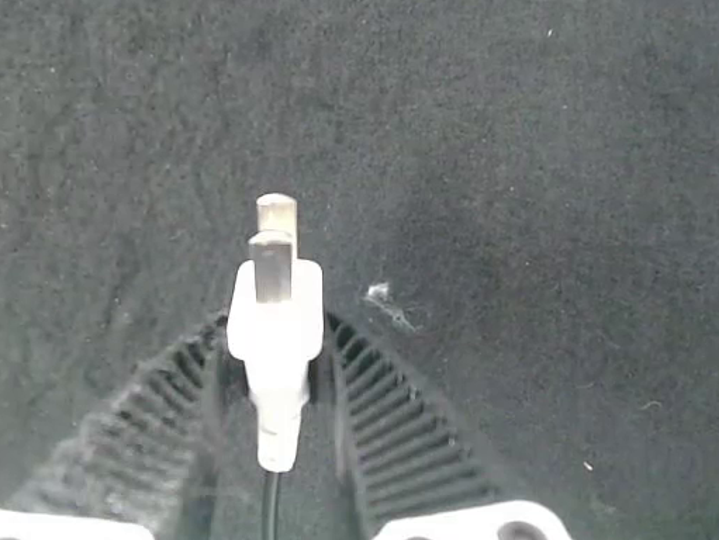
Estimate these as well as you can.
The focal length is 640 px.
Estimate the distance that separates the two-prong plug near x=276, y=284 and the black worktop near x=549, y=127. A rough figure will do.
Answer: 4 in.
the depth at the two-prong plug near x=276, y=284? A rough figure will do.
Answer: 4 in.
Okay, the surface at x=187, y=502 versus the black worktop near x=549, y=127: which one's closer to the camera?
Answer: The surface at x=187, y=502.
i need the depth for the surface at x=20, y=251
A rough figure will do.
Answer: 7 in.
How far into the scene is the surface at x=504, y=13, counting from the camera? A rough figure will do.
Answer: 7 in.
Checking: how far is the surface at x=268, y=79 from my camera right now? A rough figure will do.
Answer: 7 in.
